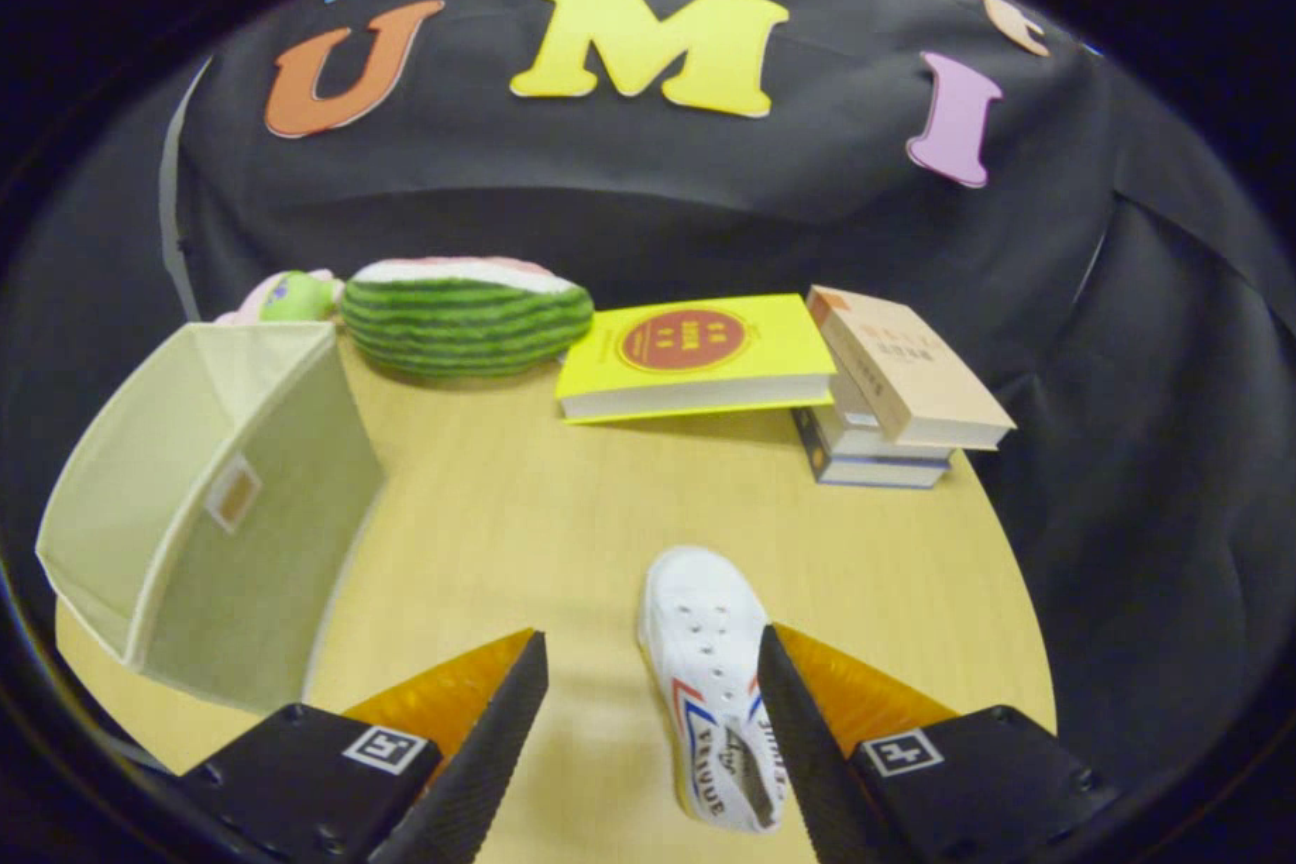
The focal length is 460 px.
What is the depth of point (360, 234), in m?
0.537
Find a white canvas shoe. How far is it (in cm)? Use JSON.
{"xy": [700, 630], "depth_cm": 25.6}
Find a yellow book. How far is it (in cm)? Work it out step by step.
Pixel: (705, 355)
Endpoints: (562, 367), (827, 347)
Span in the image = √((827 − 562)² + (367 − 347)²) = 266 px
Actual span ≈ 26.5 cm
Distance = focal length × actual span ÷ span in the image = 460 × 26.5 ÷ 266 = 45.8 cm
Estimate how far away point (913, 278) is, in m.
0.616
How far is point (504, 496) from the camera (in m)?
0.361
